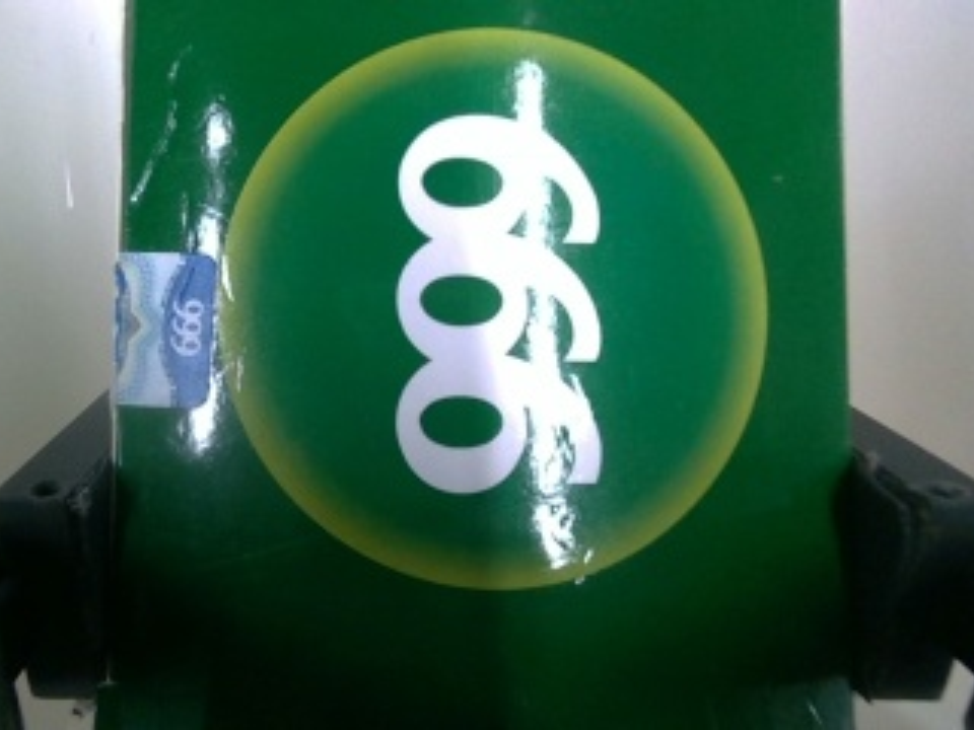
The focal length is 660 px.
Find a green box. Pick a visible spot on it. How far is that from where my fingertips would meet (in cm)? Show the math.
Where the fingertips would meet: pixel (452, 403), depth ≈ 11.2 cm
Green box: pixel (485, 445), depth ≈ 7.2 cm
Ahead = object depth - fingertip depth = 7.2 - 11.2 = -4.0 cm
Right of the fingertips ≈ 0.0 cm
Down from the fingertips ≈ 0.2 cm
Total distance = √(ahead² + right² + down²) = √((-4.0)² + 0.0² + 0.2²) = 4.0 cm
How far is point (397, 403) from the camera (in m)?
0.072
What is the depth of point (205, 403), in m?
0.072
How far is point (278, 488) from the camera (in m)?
0.072
